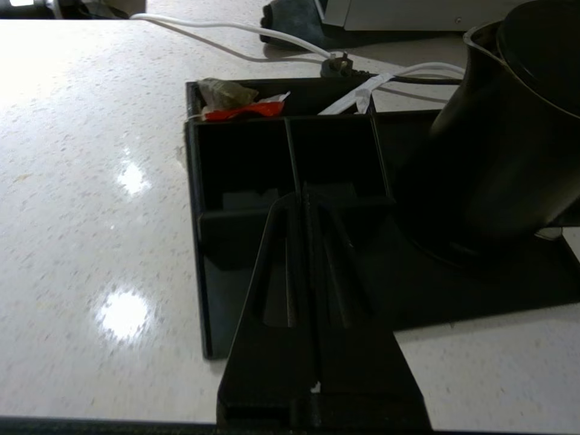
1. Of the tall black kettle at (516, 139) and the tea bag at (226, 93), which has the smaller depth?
The tall black kettle.
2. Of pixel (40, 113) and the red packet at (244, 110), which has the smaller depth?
The red packet at (244, 110).
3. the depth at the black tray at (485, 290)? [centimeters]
About 35.8 centimeters.
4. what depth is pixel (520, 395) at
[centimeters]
About 32.3 centimeters.
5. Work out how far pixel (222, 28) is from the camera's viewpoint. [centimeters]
About 48.1 centimeters.
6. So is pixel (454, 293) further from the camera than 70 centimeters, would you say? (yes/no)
No.
